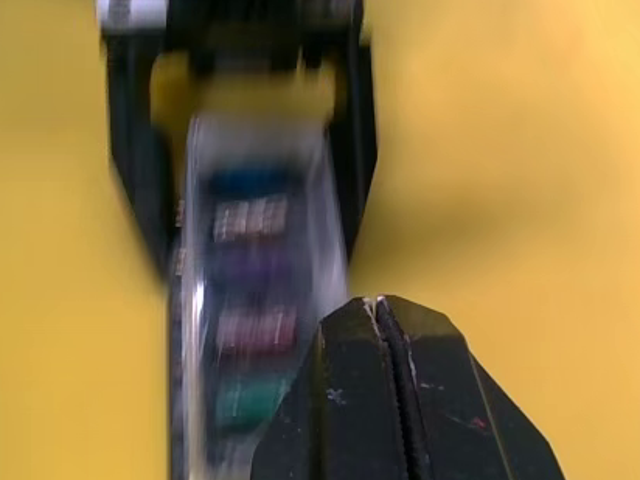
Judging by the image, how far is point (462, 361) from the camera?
0.073 metres

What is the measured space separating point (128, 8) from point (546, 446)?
16.3 centimetres

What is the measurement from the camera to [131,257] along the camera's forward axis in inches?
7.37

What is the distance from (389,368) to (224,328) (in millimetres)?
87

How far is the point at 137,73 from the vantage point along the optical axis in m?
0.186

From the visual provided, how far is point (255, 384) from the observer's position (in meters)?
0.147

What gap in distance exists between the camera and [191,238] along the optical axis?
6.29 inches

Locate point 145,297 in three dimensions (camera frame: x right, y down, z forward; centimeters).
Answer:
(-5.2, 1.7, 18.2)

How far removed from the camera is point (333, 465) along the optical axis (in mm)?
59

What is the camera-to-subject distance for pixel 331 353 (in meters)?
0.072

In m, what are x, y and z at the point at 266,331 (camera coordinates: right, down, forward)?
(-0.013, 0.023, 0.152)

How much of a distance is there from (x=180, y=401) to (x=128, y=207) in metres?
0.063

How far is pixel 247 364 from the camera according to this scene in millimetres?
149

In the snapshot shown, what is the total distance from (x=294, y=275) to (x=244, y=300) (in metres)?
0.014

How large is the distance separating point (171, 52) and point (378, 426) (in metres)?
0.156

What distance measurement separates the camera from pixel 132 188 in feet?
0.592

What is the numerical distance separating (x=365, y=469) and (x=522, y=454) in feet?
0.057

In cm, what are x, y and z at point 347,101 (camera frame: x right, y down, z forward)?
(0.8, -4.2, 18.8)
